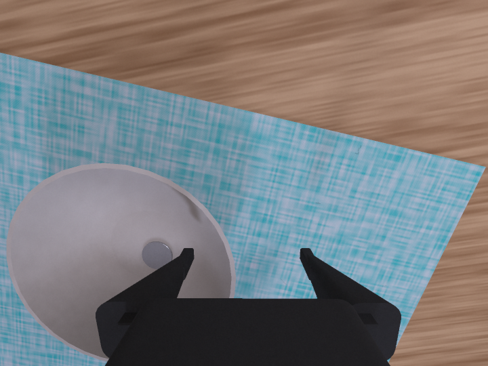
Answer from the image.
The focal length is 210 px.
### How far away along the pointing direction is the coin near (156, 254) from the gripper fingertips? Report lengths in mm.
22 mm

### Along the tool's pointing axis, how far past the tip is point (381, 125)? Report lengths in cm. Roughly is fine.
3 cm

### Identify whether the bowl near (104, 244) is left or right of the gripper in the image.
Left

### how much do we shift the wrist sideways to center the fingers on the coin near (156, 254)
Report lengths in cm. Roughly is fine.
Left by 8 cm

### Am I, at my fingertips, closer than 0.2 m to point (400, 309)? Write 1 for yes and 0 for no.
1

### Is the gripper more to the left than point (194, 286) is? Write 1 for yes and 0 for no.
0

